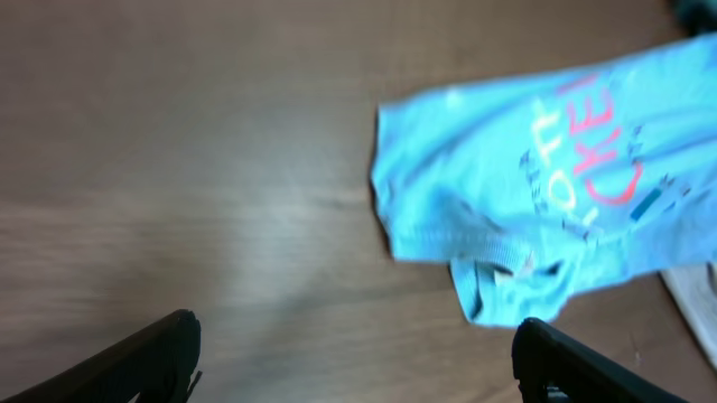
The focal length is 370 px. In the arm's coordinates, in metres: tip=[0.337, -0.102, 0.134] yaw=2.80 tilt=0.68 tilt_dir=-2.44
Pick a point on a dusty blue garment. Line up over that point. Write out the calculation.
Dusty blue garment: pixel (543, 174)
Going straight down, the gripper lands at: (272, 280)
Offset right in the image ~ 0.223 m
Offset up in the image ~ 0.083 m
Image right, in the arm's axes = (cos(yaw), sin(yaw)) = (cos(2.80), sin(2.80)) = (-0.942, 0.335)
Image up, in the arm's axes = (-sin(yaw), cos(yaw)) = (-0.335, -0.942)
Move = offset right * image right + offset up * image up = 0.223 * (-0.942, 0.335) + 0.083 * (-0.335, -0.942) = (-0.238, -0.003) m
Target = tip + move = (0.337, -0.102) + (-0.238, -0.003) = (0.099, -0.105) m
Distance to move = sqrt((-0.238)**2 + (-0.003)**2) = 0.238 m
Already lined up (within 0.02 m)? 0.238 >= 0.02, so no
